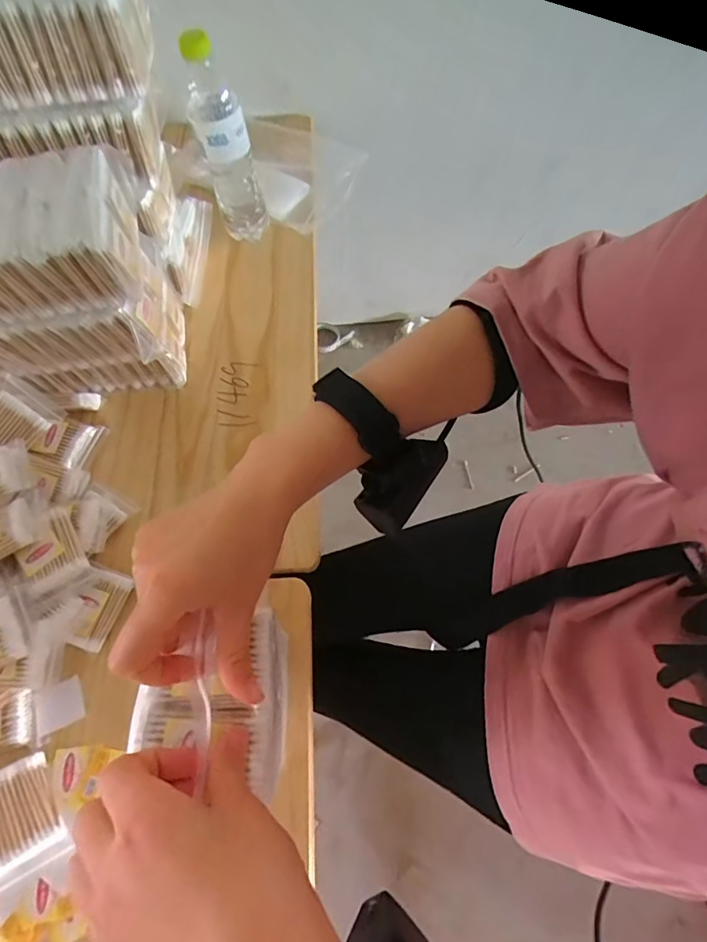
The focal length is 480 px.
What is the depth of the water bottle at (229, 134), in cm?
64.3
